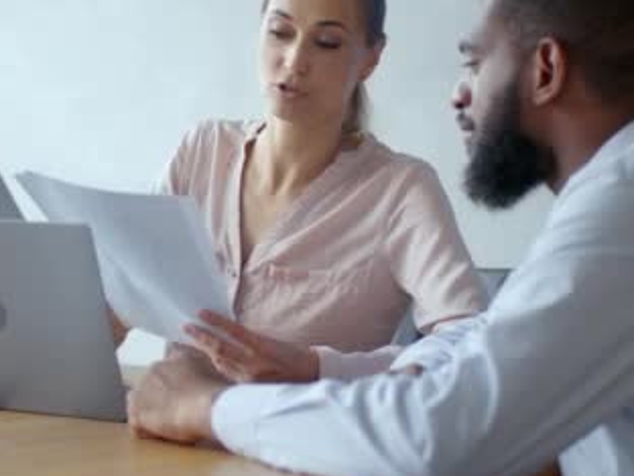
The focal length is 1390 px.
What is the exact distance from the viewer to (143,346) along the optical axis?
3826 millimetres

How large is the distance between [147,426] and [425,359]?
315 mm

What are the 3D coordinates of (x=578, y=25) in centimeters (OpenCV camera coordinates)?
(27, -22, 145)

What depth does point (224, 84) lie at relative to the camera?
3624 millimetres

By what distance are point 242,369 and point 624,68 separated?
1.69 feet

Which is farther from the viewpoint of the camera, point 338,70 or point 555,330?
point 338,70

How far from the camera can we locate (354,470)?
1238mm

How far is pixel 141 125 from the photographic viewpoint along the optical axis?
3.81 meters

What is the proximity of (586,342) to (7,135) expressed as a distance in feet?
10.3

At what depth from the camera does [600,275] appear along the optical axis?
1.25m

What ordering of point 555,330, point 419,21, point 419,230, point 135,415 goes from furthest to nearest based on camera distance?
1. point 419,21
2. point 419,230
3. point 135,415
4. point 555,330

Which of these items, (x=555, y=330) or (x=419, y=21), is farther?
(x=419, y=21)

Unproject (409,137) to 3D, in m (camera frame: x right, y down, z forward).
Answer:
(0.21, -0.23, 3.25)

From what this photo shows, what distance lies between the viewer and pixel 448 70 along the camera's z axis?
320 centimetres

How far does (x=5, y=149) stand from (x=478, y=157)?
2769 mm

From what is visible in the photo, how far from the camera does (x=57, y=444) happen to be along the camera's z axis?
4.73 feet

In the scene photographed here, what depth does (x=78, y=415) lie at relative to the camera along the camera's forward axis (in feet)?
5.35

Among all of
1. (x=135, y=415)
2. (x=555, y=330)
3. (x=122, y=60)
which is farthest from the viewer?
(x=122, y=60)

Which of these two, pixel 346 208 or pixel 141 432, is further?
pixel 346 208

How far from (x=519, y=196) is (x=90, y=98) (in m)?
2.54

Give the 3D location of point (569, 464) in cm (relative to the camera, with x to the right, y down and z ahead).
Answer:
(26, 23, 146)

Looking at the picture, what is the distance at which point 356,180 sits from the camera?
2124mm

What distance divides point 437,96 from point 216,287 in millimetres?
1749
